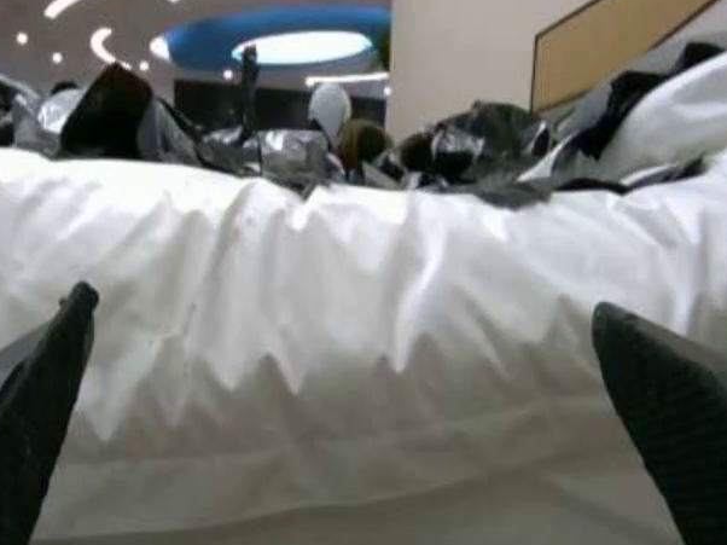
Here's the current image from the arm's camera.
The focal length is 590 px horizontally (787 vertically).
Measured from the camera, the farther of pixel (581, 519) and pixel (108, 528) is pixel (581, 519).
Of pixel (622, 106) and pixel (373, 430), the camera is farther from pixel (622, 106).
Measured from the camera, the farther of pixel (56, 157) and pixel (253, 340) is pixel (56, 157).
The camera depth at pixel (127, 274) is 34.7 cm.
